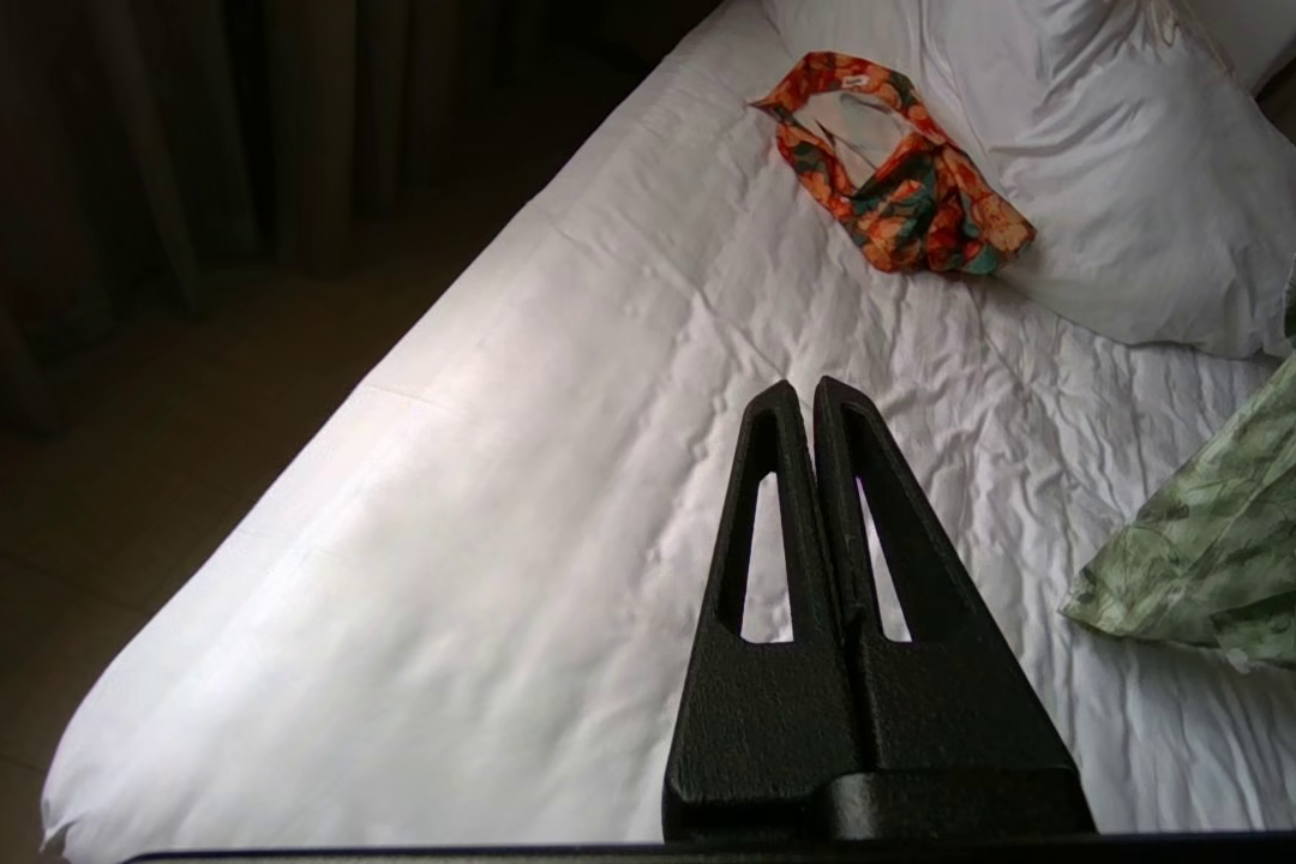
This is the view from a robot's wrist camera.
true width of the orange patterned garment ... 20.2 centimetres
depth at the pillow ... 106.4 centimetres
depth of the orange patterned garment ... 105.3 centimetres
